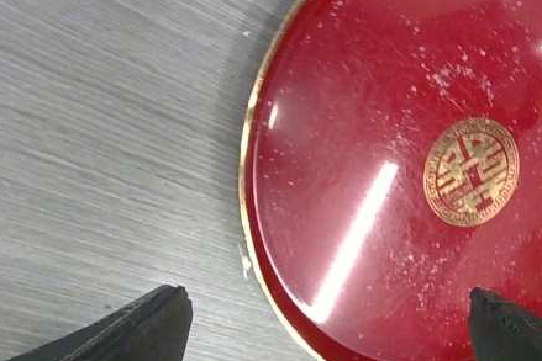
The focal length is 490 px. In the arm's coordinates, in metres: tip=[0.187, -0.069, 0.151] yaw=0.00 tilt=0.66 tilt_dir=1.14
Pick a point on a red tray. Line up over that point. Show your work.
Red tray: at (314, 89)
Where the gripper would land: (256, 211)
Offset right in the image: about 0.036 m
Offset up in the image: about 0.065 m
Image right, in the arm's axes = (cos(yaw), sin(yaw)) = (cos(0.00), sin(0.00)) = (1.000, 0.000)
Image up, in the arm's axes = (-sin(yaw), cos(yaw)) = (0.000, 1.000)
Move = offset right * image right + offset up * image up = 0.036 * (1.000, 0.000) + 0.065 * (0.000, 1.000) = (0.036, 0.065) m
Target = tip + move = (0.187, -0.069) + (0.036, 0.065) = (0.223, -0.004) m
Length of the move = sqrt(0.036^2 + 0.065^2) = 0.074 m
Lined up already (within 0.02 m)? 0.074 >= 0.02, so no
